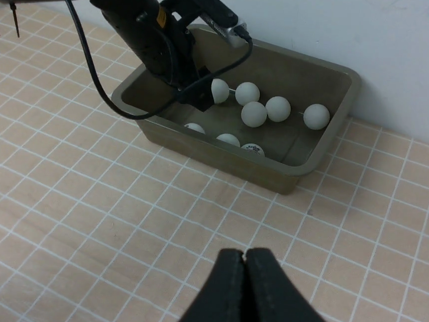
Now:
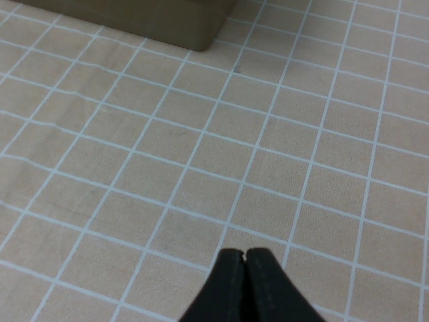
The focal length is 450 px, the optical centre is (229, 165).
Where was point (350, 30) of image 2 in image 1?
[399, 184]
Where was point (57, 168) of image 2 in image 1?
[186, 281]
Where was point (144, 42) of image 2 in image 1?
[245, 184]
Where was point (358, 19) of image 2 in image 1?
[406, 174]
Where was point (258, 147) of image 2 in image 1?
[321, 278]
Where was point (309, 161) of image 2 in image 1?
[357, 294]
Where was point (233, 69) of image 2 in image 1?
[306, 212]
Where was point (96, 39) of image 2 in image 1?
[212, 180]
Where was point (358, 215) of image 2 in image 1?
out of view
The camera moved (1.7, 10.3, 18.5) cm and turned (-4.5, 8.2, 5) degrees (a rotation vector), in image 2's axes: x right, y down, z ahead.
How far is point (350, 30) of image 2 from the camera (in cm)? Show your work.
Match in image 1: (399, 184)
Lens distortion: small
Without the rotation = (399, 184) rotated by (4.5, -8.2, -5) degrees = (328, 137)
Shift in y = 137 - 30 = 107 px
Pixels from centre = 137 - 165 = -28 px
Depth = (focal length × move down - pixels from centre × move ahead) / shift = (450 × 10.3 - (-28) × 18.5) / 107 = (4635 - (-518)) / 107 = 5153 / 107 = 48.2 cm
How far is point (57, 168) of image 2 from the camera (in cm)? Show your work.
Match in image 1: (186, 281)
Lens distortion: small
Without the rotation = (186, 281) rotated by (4.5, -8.2, -5) degrees = (130, 252)
Shift in y = 252 - 168 = 84 px
Pixels from centre = 252 - 165 = 87 px
Depth = (focal length × move down - pixels from centre × move ahead) / shift = (450 × 10.3 - 87 × 18.5) / 84 = (4635 - 1609.5) / 84 = 3025.5 / 84 = 36.0 cm
